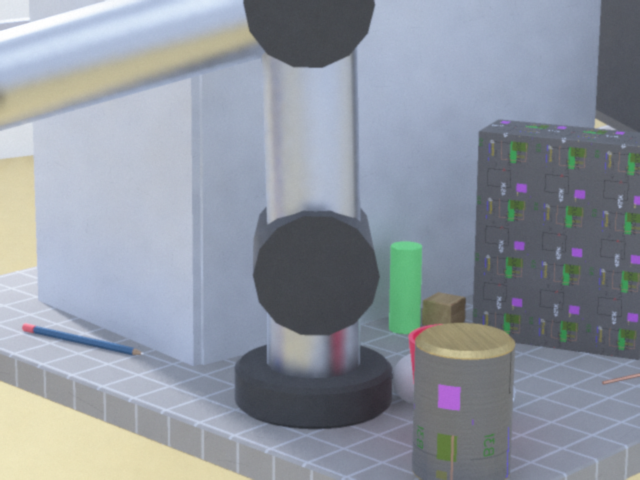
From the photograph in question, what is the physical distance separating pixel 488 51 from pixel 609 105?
446mm

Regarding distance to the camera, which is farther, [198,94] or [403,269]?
[403,269]

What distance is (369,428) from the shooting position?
1507mm

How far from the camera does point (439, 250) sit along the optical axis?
71.65 inches

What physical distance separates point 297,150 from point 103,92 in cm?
16.1

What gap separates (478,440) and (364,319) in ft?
1.362

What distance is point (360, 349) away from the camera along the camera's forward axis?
5.212 ft

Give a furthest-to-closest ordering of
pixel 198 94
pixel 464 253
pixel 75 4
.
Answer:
pixel 464 253, pixel 75 4, pixel 198 94

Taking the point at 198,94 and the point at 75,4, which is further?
the point at 75,4

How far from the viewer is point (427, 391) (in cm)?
137.2

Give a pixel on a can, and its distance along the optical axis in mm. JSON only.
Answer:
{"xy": [463, 403], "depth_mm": 1361}

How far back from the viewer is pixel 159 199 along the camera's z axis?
1.646m

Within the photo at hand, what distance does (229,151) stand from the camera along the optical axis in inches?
63.79

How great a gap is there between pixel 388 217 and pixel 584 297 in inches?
8.08

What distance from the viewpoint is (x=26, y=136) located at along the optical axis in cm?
555.0

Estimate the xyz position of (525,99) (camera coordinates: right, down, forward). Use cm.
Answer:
(20.4, -13.9, 185.6)

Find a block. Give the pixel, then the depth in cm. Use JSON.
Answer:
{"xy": [443, 309], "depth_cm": 175.1}

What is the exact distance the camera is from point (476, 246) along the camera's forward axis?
1.711m

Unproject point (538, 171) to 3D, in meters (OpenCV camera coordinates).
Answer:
(0.195, -0.061, 1.670)
